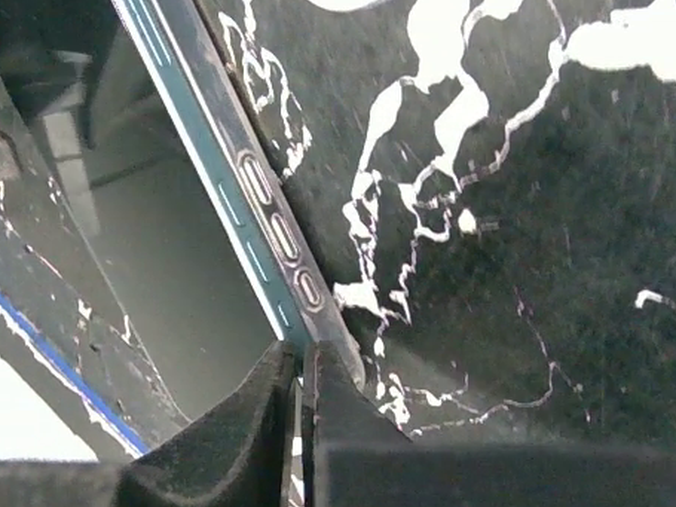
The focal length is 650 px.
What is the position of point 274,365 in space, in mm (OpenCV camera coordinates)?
(-12, 22, 124)

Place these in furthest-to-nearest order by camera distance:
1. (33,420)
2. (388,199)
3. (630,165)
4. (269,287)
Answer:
(33,420) > (269,287) > (388,199) > (630,165)

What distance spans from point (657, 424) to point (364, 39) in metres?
0.092

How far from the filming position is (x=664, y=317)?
0.366ft

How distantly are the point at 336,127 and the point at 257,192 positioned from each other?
0.028 metres

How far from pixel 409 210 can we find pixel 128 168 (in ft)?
0.309

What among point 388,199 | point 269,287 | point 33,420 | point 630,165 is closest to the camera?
point 630,165

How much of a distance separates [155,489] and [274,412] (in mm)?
71

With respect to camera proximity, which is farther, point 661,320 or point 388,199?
point 388,199

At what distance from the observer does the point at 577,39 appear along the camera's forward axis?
0.328 ft

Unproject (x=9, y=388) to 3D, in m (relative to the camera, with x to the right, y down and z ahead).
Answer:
(-0.202, 0.083, 0.389)

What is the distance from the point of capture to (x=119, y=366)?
0.892ft

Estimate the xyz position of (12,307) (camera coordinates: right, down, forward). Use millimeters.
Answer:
(-165, 27, 322)

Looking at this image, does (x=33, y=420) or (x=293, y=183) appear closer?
(x=293, y=183)

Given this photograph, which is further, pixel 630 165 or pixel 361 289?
pixel 361 289

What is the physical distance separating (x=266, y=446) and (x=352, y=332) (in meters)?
0.068

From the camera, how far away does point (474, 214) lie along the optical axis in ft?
0.414

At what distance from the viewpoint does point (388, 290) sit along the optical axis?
0.150m

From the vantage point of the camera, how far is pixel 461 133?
120 millimetres

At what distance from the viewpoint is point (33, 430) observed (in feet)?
1.319

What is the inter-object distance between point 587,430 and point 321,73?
9.2 cm

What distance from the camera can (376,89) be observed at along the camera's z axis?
0.127 m

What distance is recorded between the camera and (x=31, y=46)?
192 millimetres
